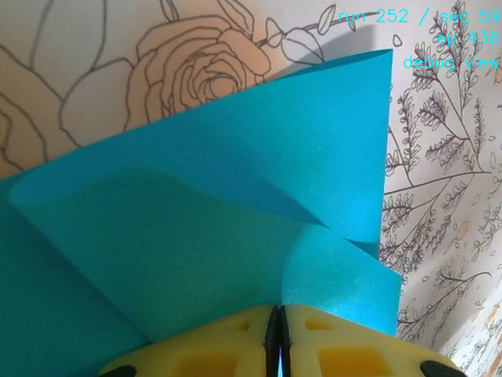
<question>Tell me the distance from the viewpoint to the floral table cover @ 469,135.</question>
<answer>approx. 13.3cm</answer>
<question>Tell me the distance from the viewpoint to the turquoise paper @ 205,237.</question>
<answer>approx. 7.2cm</answer>
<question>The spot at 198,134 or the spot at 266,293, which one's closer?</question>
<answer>the spot at 198,134</answer>
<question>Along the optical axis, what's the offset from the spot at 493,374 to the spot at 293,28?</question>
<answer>approx. -25.2cm</answer>
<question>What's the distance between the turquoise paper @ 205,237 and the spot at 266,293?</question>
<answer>approx. 2.4cm</answer>
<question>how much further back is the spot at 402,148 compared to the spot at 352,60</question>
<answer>approx. 2.7cm</answer>
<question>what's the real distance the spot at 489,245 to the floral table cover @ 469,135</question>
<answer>approx. 8.6cm</answer>
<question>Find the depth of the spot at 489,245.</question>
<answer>approx. 19.2cm</answer>
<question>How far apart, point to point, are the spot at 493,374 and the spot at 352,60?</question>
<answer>approx. 35.2cm</answer>
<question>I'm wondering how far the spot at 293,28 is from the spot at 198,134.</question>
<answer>approx. 2.6cm</answer>
